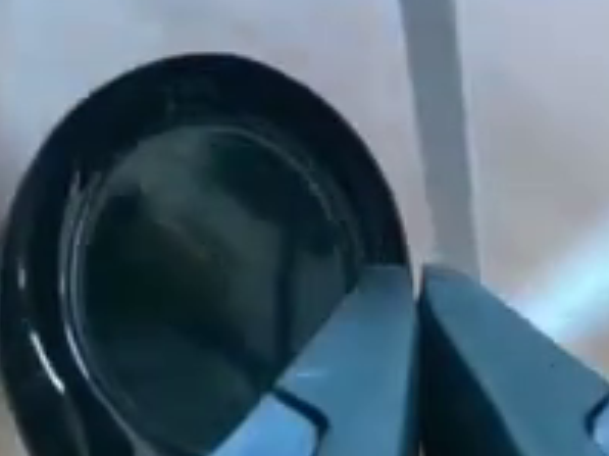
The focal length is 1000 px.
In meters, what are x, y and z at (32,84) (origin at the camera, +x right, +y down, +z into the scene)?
(-0.099, -0.053, 0.360)

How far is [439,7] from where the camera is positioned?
0.482ft

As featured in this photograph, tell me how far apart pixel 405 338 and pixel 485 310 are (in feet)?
0.035

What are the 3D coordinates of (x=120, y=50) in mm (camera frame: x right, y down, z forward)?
(-67, -66, 364)

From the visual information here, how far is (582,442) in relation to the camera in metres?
0.068

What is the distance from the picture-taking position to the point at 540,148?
29.1 centimetres

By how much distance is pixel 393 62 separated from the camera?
0.329m

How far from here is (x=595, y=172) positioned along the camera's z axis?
11.04 inches

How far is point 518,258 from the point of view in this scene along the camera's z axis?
26.6cm

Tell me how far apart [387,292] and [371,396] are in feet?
0.077

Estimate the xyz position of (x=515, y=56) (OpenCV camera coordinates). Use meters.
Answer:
(0.070, -0.057, 0.320)

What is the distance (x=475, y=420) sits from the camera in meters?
0.078

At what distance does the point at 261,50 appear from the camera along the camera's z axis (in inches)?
13.69

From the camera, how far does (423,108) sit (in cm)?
16.6
